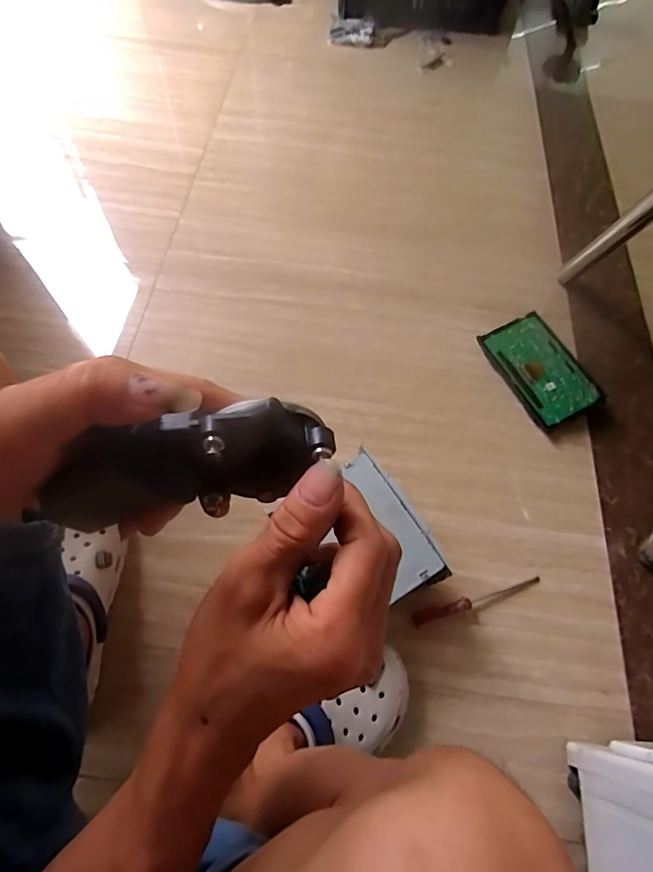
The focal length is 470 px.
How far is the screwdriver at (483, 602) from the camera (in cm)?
62.7
